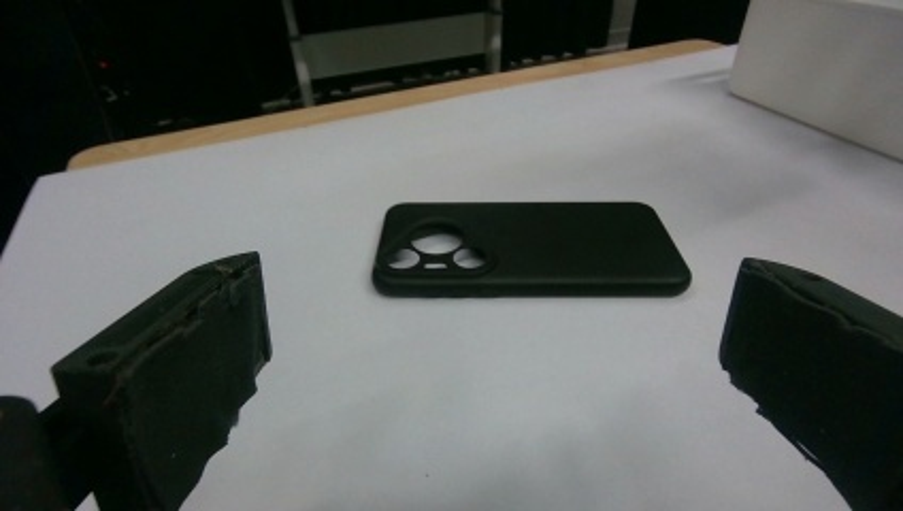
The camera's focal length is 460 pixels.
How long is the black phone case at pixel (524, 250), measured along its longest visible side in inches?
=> Around 6.3 in
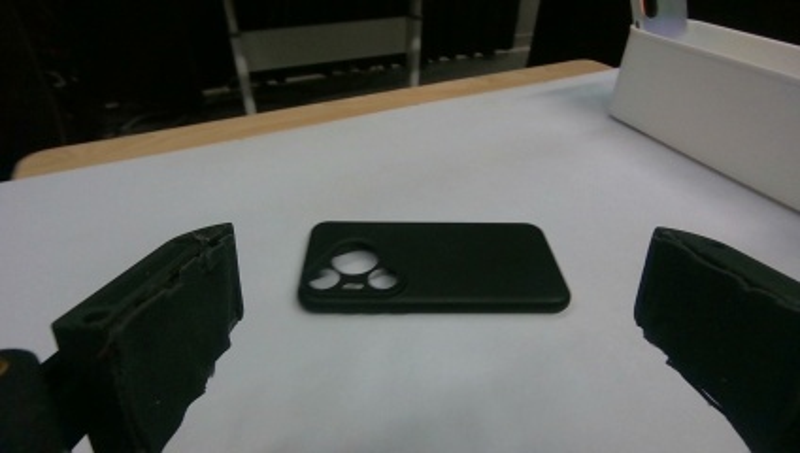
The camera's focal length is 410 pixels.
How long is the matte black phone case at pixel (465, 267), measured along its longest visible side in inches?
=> Around 6.3 in
